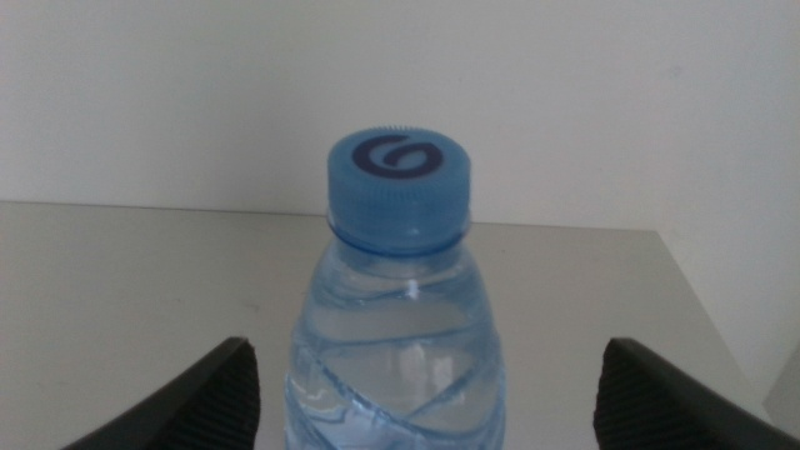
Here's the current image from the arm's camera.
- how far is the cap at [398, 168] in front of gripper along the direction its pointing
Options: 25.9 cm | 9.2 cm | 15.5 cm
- 25.9 cm
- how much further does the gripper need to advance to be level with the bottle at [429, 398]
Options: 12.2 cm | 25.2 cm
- 12.2 cm
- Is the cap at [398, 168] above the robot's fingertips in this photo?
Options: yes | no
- yes
